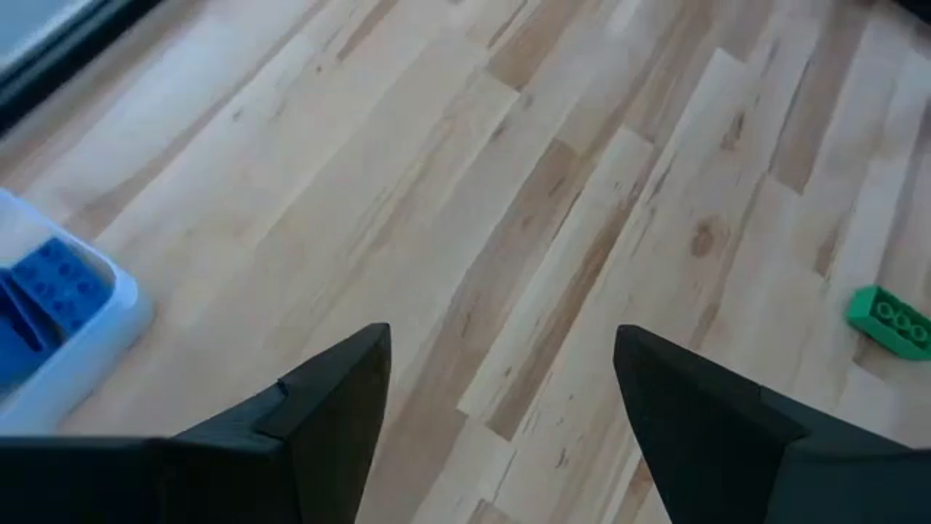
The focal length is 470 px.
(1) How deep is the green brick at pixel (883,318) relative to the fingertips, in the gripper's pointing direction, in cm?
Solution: 24.2
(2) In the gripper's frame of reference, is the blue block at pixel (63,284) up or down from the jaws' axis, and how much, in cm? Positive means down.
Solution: 4.9
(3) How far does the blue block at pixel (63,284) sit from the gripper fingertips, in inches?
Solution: 11.9
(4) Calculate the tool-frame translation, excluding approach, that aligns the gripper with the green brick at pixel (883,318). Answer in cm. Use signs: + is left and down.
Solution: -32.2, 11.1
